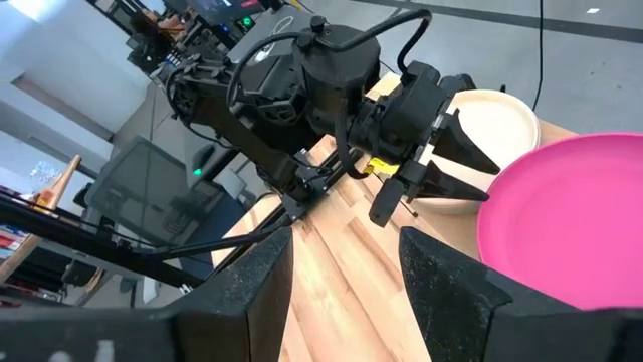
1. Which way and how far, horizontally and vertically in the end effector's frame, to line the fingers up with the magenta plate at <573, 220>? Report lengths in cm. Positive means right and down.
23.7, 8.9
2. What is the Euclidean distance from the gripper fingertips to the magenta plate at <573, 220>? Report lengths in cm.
31.5
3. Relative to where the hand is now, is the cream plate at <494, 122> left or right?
right
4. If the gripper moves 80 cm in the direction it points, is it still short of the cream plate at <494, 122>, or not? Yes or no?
No
